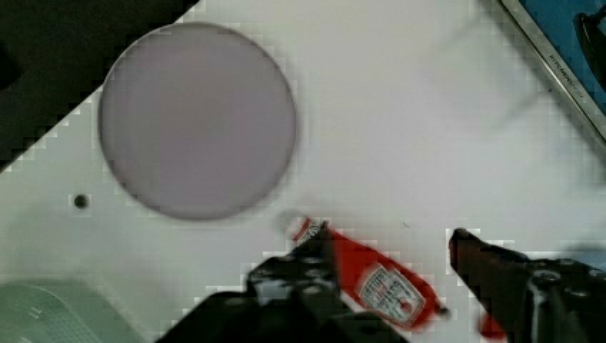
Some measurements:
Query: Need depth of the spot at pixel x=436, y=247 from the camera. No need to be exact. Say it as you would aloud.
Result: Forty-nine centimetres
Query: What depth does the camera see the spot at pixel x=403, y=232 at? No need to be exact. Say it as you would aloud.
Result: Forty-nine centimetres
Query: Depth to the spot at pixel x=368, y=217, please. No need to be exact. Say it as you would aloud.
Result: Forty-nine centimetres
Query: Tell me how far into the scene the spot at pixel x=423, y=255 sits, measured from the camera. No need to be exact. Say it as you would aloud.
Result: Forty-nine centimetres
